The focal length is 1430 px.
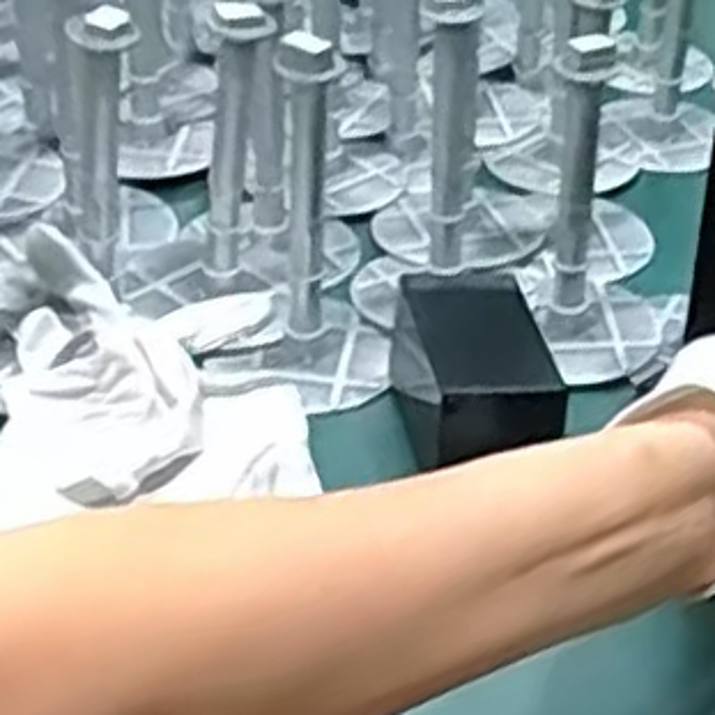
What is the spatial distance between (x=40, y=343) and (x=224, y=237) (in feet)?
0.321

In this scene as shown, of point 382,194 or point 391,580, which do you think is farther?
point 382,194

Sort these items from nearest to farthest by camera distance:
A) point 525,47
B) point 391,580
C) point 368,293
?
point 391,580
point 368,293
point 525,47

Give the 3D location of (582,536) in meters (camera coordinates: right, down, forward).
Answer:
(0.063, 0.050, 0.395)

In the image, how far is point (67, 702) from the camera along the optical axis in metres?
0.315

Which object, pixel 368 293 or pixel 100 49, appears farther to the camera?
pixel 368 293

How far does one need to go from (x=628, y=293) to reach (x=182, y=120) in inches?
11.96

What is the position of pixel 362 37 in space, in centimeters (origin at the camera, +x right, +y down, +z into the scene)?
(0.4, -21.1, 96.0)

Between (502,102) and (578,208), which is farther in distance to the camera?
(502,102)

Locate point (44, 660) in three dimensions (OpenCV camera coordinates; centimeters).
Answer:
(-6.6, 6.4, 31.2)

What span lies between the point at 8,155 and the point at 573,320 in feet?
1.072

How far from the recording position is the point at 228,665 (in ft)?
1.103

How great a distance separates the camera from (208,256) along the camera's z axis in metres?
0.702

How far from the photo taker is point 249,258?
75.8 cm

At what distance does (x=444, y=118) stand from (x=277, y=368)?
0.146 metres

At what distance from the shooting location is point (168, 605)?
0.330m

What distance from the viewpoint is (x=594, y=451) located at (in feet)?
1.345

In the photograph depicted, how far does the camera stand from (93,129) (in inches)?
25.95

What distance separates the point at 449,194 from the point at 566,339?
0.305 ft

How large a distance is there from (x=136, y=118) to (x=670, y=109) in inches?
12.89

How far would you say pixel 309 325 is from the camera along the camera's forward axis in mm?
686

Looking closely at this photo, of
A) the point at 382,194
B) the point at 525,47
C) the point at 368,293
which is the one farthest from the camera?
the point at 525,47

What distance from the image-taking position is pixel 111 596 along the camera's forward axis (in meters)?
0.324
